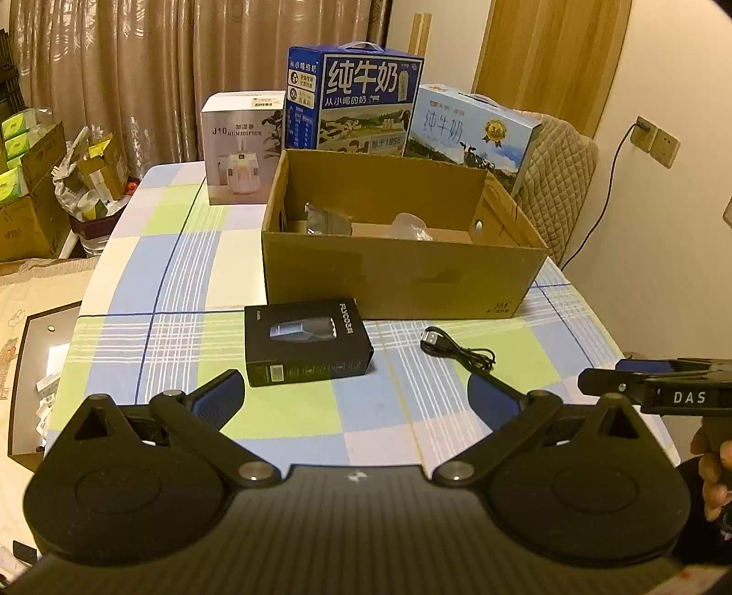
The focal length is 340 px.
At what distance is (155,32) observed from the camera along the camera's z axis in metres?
0.936

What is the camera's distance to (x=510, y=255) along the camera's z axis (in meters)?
0.361

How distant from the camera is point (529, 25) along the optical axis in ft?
1.845

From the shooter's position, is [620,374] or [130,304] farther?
[130,304]

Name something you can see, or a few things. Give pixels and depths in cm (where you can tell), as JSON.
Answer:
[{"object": "small black product box", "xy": [307, 339], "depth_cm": 33.5}, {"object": "white humidifier box", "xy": [242, 146], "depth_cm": 49.1}, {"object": "open cardboard box", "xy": [402, 274], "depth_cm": 36.6}, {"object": "coiled black USB cable", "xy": [457, 350]}]

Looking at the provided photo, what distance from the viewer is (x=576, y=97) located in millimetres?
717

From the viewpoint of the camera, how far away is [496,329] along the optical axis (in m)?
0.433

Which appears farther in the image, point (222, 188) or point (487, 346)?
point (222, 188)

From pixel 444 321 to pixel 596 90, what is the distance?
915mm

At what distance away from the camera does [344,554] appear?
0.040m

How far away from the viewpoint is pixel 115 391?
293 millimetres

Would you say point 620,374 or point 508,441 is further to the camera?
point 620,374

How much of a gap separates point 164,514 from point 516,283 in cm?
42.9

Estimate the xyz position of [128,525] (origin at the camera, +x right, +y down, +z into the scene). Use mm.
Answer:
(-39, 40, 37)

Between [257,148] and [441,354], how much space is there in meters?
0.412

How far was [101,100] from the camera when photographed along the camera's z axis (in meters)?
1.037

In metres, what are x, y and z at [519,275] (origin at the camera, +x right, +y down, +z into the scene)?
(0.201, -0.017, 0.388)

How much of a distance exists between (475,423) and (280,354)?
0.216 m
